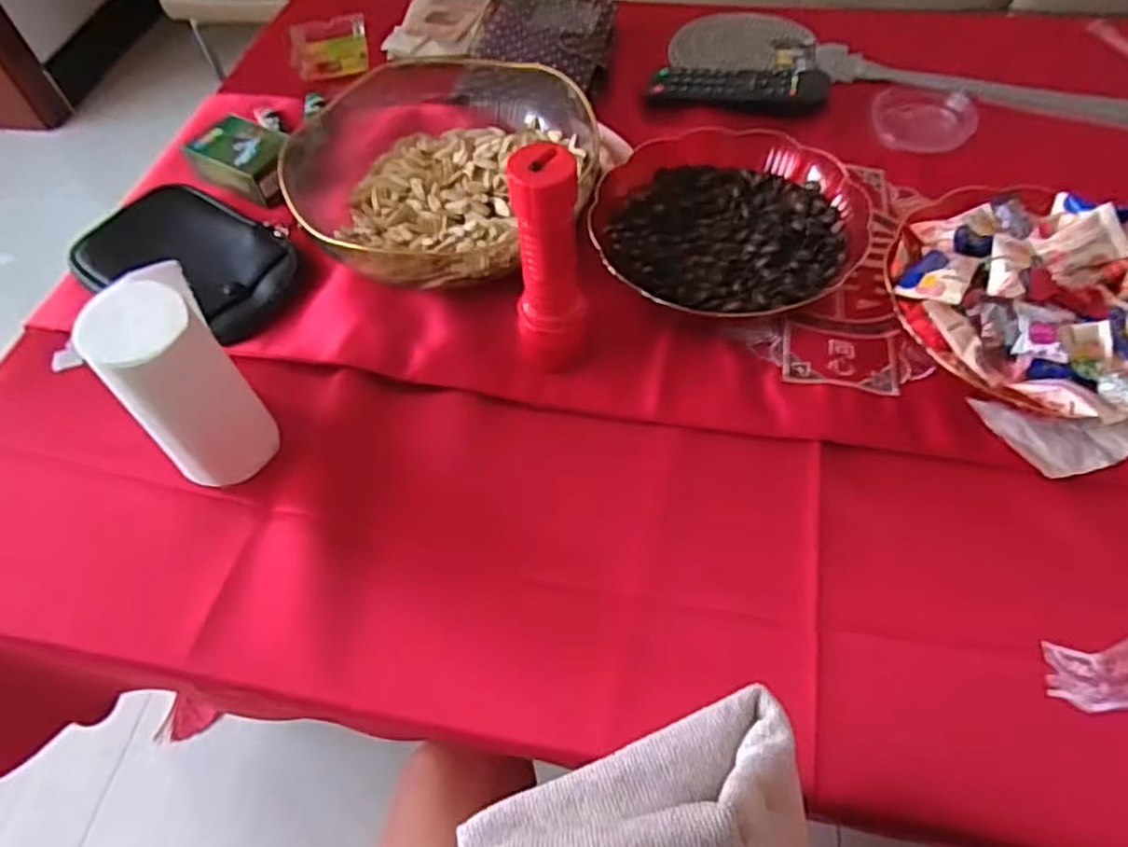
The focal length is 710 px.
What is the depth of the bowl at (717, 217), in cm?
53.8
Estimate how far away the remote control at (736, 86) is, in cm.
63.7
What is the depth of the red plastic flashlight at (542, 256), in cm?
45.4
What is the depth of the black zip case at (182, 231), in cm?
55.4
